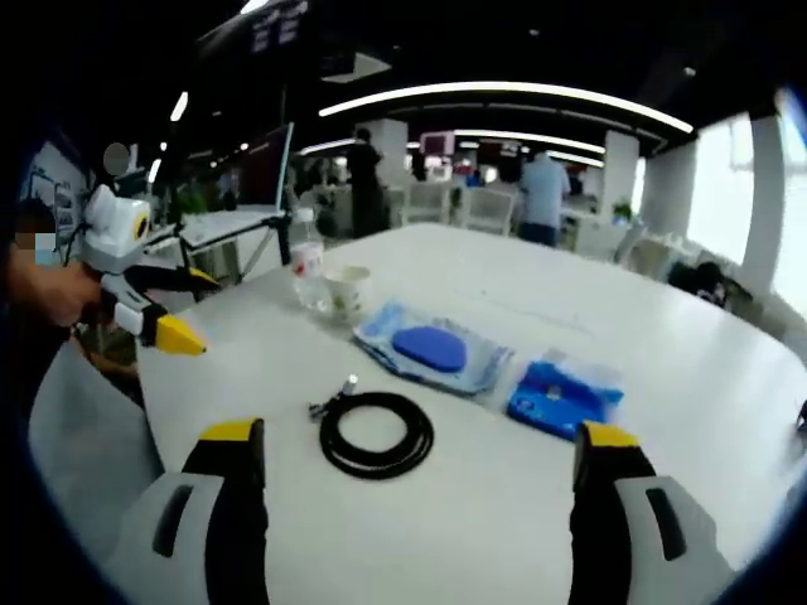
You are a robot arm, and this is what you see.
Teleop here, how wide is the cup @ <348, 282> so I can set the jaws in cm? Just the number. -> 5.8
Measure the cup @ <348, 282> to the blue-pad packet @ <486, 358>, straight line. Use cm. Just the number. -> 21.9
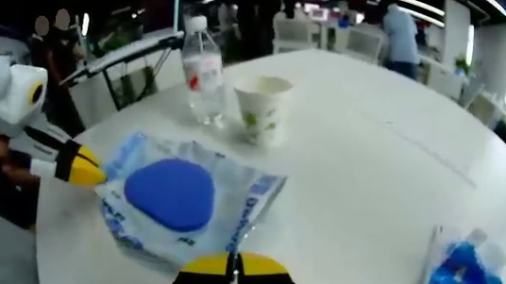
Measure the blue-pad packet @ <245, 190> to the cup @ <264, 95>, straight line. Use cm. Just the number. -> 10.9
